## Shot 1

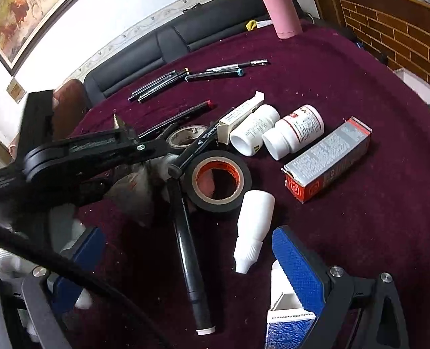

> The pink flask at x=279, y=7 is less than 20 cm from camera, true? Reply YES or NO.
NO.
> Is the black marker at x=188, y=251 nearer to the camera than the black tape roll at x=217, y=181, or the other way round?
The black marker.
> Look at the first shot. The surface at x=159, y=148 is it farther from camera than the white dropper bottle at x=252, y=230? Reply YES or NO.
YES.
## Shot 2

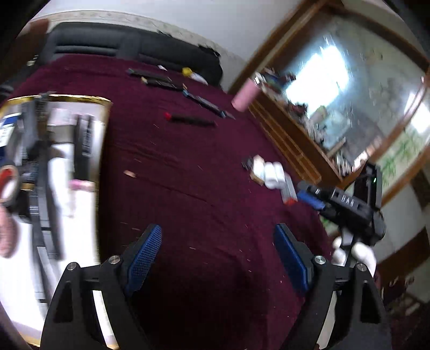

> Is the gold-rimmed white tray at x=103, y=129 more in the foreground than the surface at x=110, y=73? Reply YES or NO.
YES.
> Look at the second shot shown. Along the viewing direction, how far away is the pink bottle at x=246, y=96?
60.9 cm.
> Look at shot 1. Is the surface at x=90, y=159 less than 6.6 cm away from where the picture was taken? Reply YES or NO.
NO.
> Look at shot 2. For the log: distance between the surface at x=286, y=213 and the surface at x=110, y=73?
60.9 cm.
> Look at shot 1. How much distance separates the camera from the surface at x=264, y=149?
22.5 cm.
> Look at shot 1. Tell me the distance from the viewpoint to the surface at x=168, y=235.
20.3 cm.
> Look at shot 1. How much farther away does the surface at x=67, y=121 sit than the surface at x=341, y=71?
109.8 cm.
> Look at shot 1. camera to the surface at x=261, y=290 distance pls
13.7 cm.
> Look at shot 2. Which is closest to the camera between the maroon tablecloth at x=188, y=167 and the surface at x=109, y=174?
The surface at x=109, y=174.
